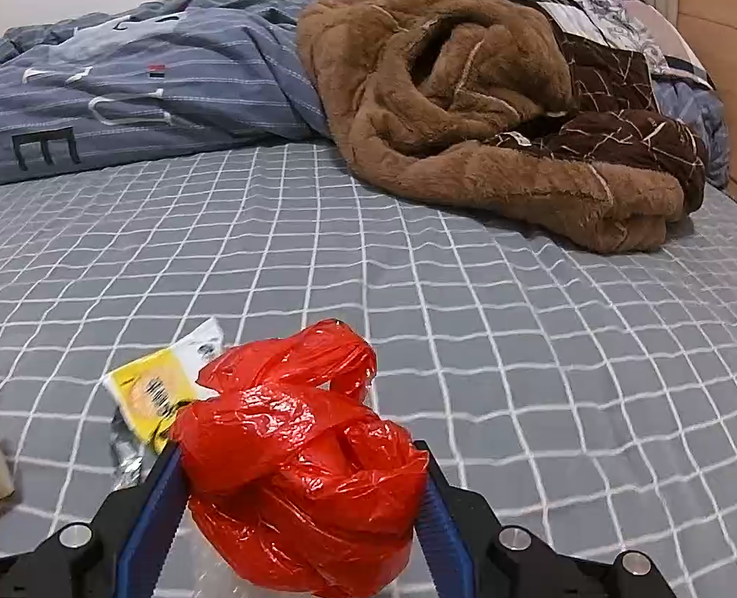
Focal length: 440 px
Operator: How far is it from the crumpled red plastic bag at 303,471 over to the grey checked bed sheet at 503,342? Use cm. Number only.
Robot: 27.6
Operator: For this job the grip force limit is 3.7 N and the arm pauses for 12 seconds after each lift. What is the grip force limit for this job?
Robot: The grip force limit is 3.7 N.
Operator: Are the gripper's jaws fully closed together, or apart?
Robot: Apart, with a bag between them
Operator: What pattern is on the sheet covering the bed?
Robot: White grid lines on grey
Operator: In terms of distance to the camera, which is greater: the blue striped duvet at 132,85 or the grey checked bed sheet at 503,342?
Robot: blue striped duvet
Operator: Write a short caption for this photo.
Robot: A gripper holds a crumpled red plastic bag over a bed with bedding piled at the back.
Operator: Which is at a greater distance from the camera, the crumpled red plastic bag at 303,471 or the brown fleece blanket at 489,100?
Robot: brown fleece blanket
